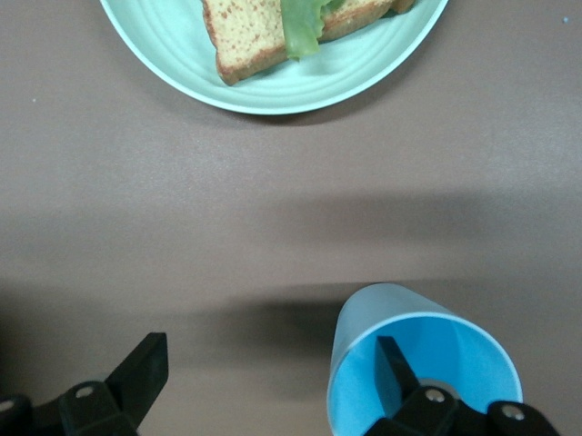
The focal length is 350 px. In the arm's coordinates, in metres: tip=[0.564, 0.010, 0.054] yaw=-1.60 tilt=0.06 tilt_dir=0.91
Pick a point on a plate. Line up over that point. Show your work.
Plate: pixel (165, 32)
Where the gripper would land: (282, 314)
Offset right in the picture ≈ -0.064 m
Offset up in the picture ≈ 0.170 m
Picture right, in the arm's axes = (cos(yaw), sin(yaw)) = (cos(-1.60), sin(-1.60)) = (-0.029, -1.000)
Picture up, in the arm's axes = (-sin(yaw), cos(yaw)) = (1.000, -0.029)
Move = offset right × picture right + offset up × picture up = -0.064 × (-0.029, -1.000) + 0.170 × (1.000, -0.029) = (0.172, 0.059) m
Target = tip + move = (0.564, 0.010) + (0.172, 0.059) = (0.736, 0.069) m
Distance to move = √(0.172² + 0.059²) = 0.182 m
Lined up before moving (within 0.02 m)? 0.182 ≥ 0.02, so no
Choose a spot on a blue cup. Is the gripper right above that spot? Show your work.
Blue cup: pixel (449, 350)
Where the gripper would land: (282, 314)
Offset right in the picture ≈ 0.093 m
Offset up in the picture ≈ -0.011 m
Picture right, in the arm's axes = (cos(yaw), sin(yaw)) = (cos(-1.60), sin(-1.60)) = (-0.029, -1.000)
Picture up, in the arm's axes = (-sin(yaw), cos(yaw)) = (1.000, -0.029)
Move = offset right × picture right + offset up × picture up = 0.093 × (-0.029, -1.000) + (-0.011) × (1.000, -0.029) = (-0.014, -0.093) m
Target = tip + move = (0.564, 0.010) + (-0.014, -0.093) = (0.550, -0.083) m
Distance to move = √((-0.014)² + (-0.093)²) = 0.094 m
Lined up (within 0.02 m)? 0.094 ≥ 0.02, so no
